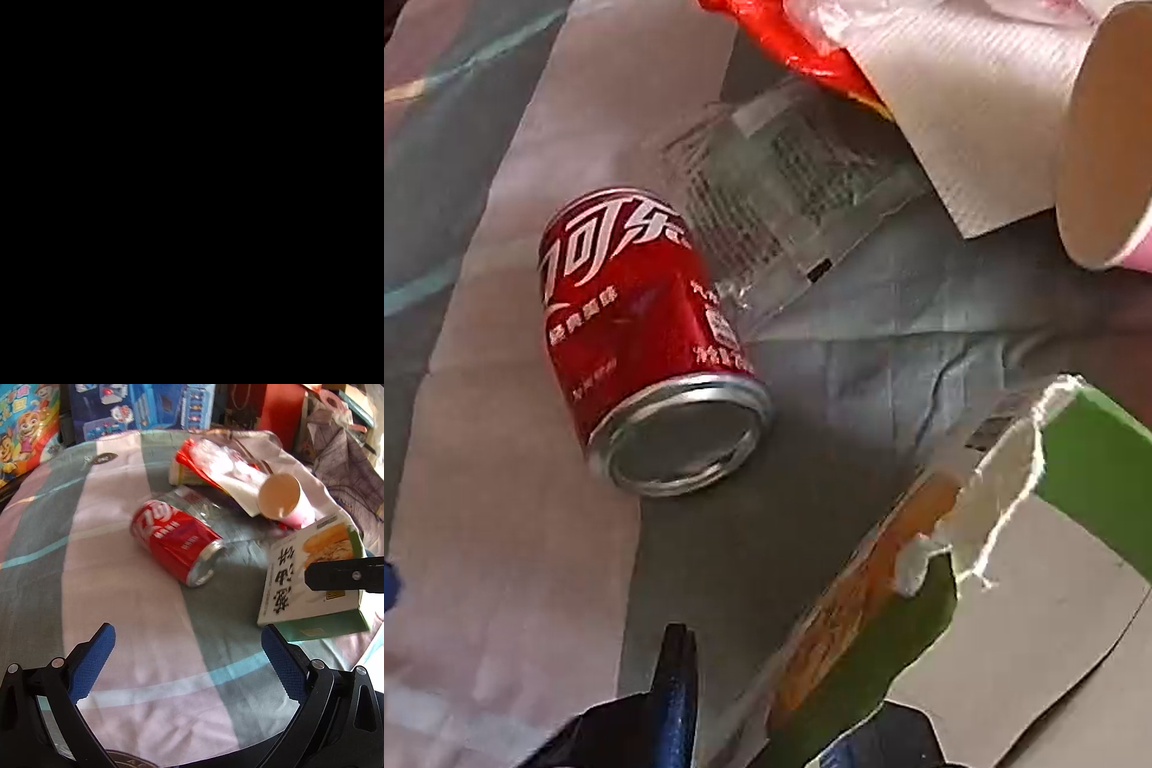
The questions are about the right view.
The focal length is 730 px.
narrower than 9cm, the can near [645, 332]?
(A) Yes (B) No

A

